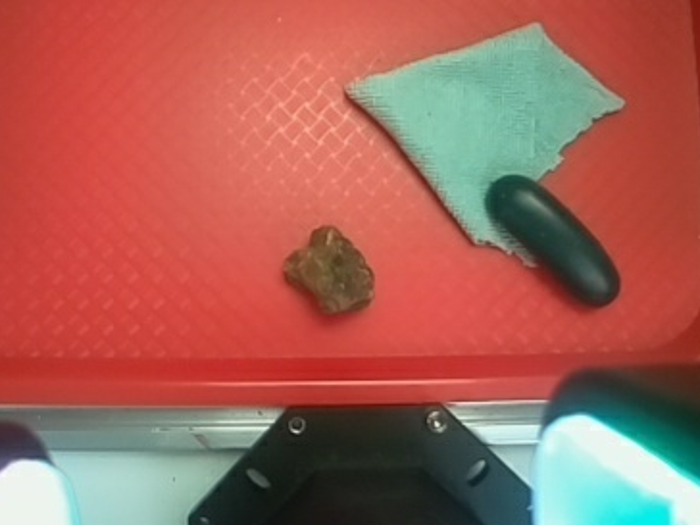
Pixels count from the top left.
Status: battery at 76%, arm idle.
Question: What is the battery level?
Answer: The battery is at 76%.

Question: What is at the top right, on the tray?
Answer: A teal cloth

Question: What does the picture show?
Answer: A red tray holds a teal cloth, a dark green oblong object and a lumpy brown object, with parts of a gripper at the bottom edge.

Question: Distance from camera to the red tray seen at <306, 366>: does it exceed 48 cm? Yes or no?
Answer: No.

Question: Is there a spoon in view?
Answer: No, there is no spoon in view.

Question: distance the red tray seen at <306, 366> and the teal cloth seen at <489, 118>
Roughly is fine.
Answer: 14 cm.

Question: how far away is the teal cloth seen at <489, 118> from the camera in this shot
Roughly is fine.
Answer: 29 cm.

